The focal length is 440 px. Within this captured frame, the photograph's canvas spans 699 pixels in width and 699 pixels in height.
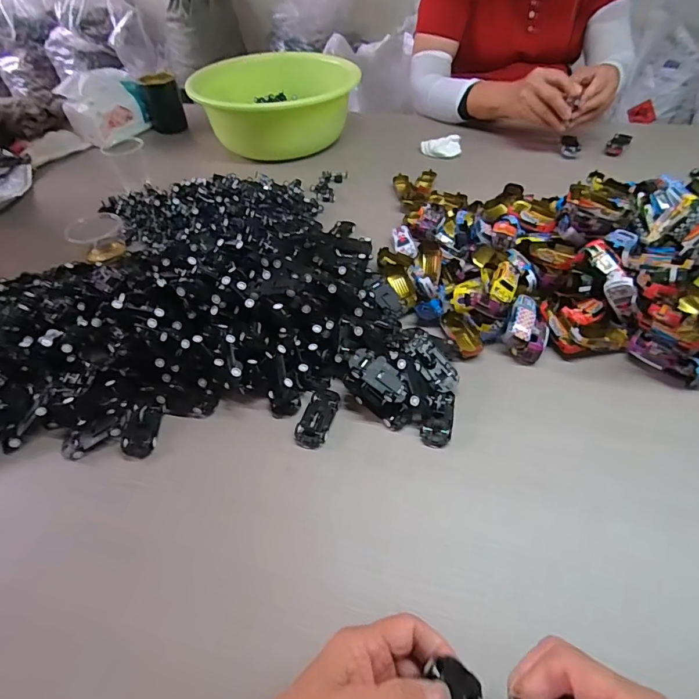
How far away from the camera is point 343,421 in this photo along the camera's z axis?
43.7cm

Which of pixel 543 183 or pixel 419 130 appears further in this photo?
pixel 419 130

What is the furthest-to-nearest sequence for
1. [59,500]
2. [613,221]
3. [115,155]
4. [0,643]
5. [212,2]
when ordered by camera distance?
[212,2], [115,155], [613,221], [59,500], [0,643]

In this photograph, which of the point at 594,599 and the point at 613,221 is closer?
the point at 594,599

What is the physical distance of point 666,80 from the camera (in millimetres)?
1945

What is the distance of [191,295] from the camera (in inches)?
18.47

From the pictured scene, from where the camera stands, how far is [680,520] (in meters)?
0.378

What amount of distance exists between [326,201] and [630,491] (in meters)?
0.575

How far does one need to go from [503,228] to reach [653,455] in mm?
308

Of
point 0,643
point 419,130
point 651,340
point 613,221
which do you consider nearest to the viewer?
point 0,643

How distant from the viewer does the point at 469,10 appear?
0.904 m

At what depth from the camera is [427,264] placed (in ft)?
1.793

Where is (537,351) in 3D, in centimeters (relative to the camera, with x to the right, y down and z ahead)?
(19.8, 0.2, 46.8)

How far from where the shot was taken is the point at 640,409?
0.446 meters

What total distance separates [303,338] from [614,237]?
1.181 feet

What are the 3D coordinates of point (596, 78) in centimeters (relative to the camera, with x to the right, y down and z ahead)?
(41.9, -46.0, 75.2)

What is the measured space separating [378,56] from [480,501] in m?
2.149

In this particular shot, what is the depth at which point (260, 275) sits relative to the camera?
0.483 meters

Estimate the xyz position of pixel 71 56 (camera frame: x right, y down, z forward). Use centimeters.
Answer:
(-136.4, -143.8, 217.8)

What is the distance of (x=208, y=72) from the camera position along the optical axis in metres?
0.896

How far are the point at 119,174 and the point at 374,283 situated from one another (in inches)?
20.50

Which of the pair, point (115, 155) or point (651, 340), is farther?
point (115, 155)

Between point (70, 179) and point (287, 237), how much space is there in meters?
0.496
